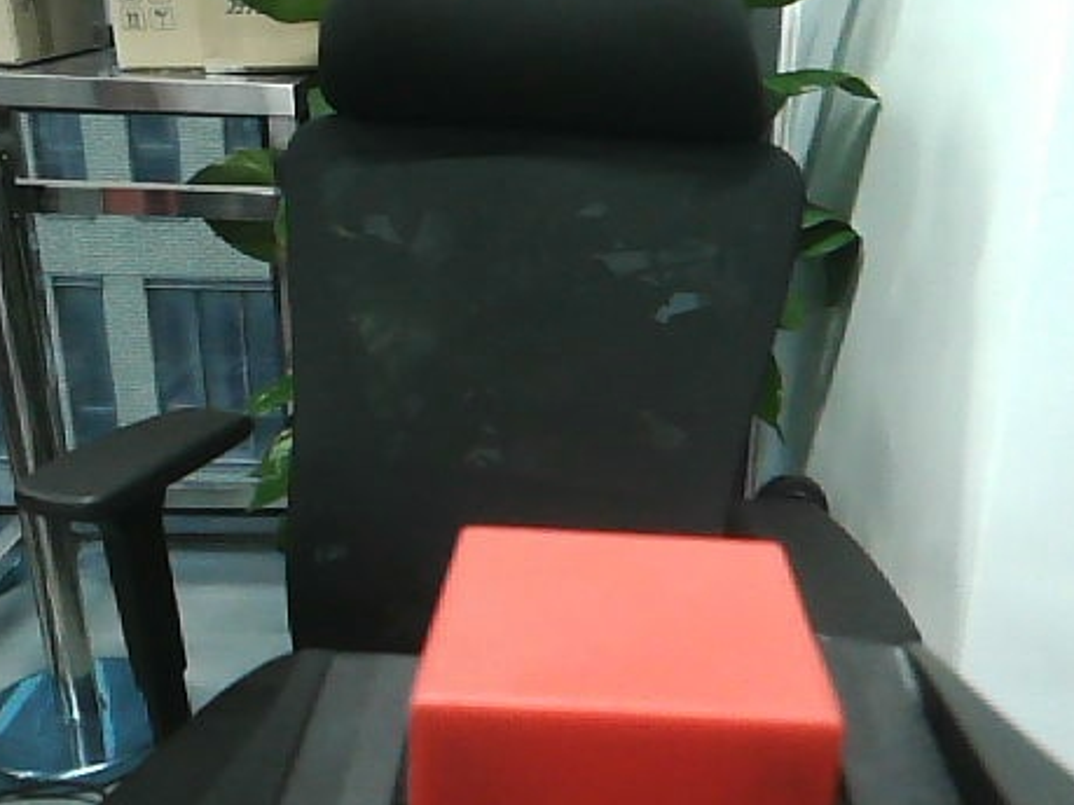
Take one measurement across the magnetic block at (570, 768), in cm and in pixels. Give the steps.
Real size ≈ 3.5 cm
Opposite edges: (405, 768), (843, 768)
Size in the image = 843 - 405 = 438 px
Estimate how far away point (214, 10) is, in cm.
144.9
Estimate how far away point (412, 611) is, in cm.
113.1
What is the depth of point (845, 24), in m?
1.551
